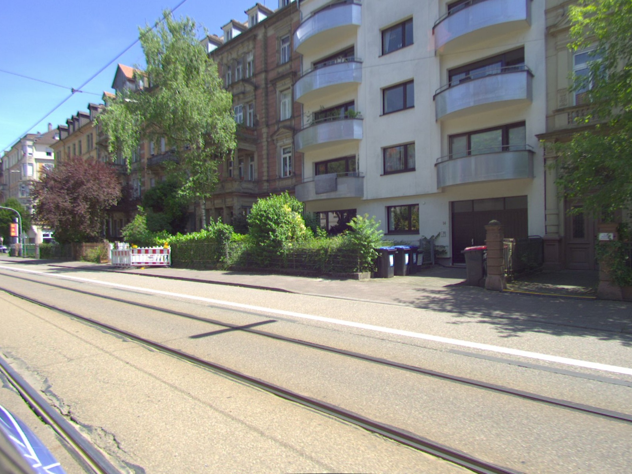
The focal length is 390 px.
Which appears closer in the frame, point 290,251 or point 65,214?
point 290,251

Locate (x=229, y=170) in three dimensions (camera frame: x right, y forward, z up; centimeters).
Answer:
(-634, 2929, 479)

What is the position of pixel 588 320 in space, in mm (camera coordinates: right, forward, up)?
(5120, 7194, -1526)

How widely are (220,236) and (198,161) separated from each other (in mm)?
6938

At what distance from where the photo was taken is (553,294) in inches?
387

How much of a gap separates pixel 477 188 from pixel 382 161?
196 inches

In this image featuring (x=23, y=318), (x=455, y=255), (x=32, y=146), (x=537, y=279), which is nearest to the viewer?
(x=23, y=318)

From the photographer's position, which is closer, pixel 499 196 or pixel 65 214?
pixel 499 196

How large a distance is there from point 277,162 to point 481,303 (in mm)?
18406

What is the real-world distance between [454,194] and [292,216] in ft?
23.4

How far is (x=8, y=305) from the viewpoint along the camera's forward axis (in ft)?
35.5

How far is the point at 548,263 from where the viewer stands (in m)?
14.1

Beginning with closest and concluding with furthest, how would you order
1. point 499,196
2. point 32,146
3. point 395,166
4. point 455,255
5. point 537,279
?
point 537,279
point 499,196
point 455,255
point 395,166
point 32,146

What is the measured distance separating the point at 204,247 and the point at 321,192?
654 centimetres

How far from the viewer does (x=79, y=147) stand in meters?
53.0

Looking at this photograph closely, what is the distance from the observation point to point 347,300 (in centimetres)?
1068

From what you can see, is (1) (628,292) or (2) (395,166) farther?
(2) (395,166)

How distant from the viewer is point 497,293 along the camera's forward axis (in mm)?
9916

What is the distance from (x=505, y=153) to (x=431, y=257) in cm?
514

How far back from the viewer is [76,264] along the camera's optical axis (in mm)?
33698

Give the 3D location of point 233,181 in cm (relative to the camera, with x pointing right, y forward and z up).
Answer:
(-579, 2818, 385)

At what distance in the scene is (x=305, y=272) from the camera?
15614 millimetres

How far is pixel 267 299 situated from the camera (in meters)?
11.2
